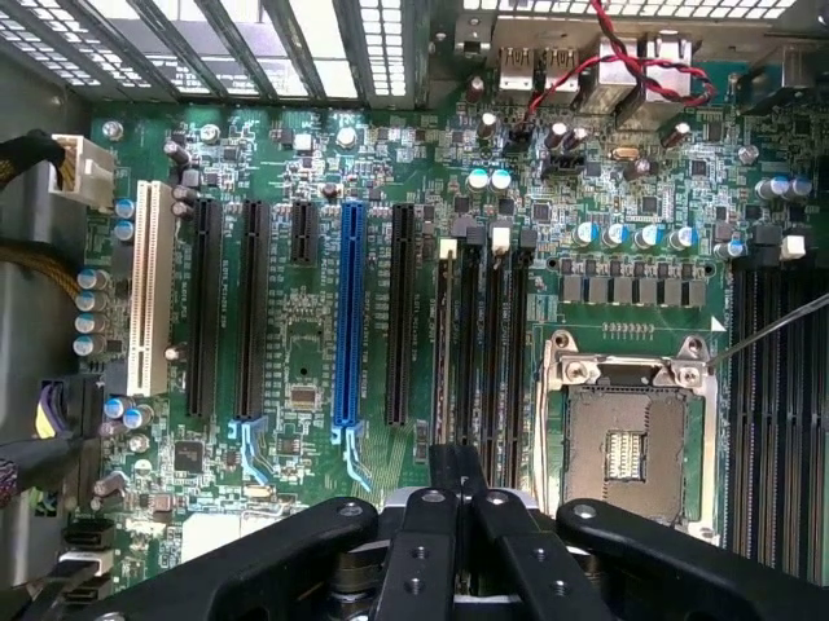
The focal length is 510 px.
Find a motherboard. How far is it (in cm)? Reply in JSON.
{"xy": [332, 291], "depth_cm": 21.6}
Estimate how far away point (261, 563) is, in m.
0.09
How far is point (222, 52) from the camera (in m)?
0.18
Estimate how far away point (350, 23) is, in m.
0.15
